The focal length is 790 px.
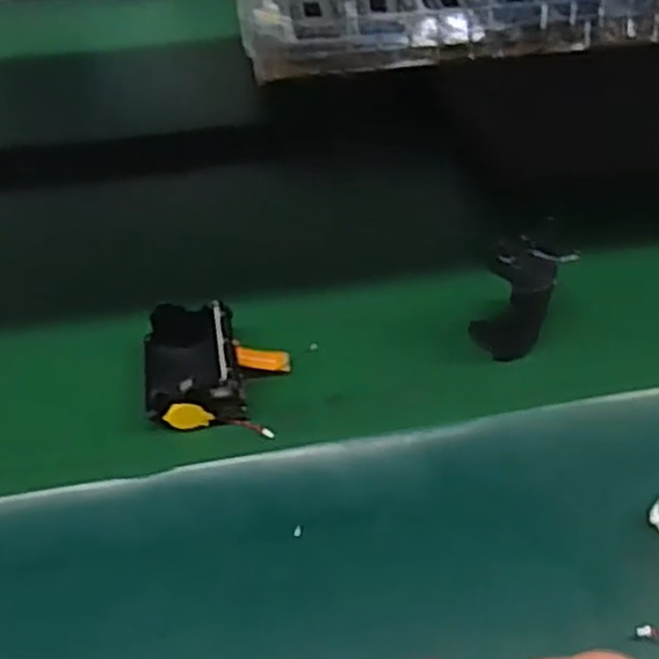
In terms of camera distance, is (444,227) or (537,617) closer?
(537,617)

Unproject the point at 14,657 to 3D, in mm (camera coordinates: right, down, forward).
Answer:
(-139, 146, 359)

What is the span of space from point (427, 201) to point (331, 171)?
0.274ft

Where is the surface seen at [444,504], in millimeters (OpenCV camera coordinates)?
(57, 86, 388)

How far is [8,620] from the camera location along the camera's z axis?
0.365 metres

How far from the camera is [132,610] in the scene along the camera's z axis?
37.4 cm

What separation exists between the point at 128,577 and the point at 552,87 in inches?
19.86

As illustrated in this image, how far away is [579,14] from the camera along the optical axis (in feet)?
2.107

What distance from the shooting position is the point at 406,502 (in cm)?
39.2

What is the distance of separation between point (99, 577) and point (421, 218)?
1.137ft

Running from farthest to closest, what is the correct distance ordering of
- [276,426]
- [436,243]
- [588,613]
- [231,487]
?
[436,243] → [276,426] → [231,487] → [588,613]

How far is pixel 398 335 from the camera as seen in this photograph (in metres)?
0.491

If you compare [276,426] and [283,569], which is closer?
[283,569]

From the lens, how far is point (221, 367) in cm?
43.8

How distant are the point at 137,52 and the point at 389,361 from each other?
35.27 inches

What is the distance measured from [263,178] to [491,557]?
364 mm

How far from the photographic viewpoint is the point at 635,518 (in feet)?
1.249

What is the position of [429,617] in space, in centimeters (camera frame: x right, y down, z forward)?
(4.8, 13.7, 37.3)

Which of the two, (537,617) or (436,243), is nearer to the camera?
(537,617)

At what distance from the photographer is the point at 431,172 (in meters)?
0.625

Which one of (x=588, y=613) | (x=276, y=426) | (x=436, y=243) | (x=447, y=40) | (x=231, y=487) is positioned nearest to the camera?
(x=588, y=613)

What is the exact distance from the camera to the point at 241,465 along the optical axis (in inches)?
15.84

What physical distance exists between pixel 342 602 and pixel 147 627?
0.299ft
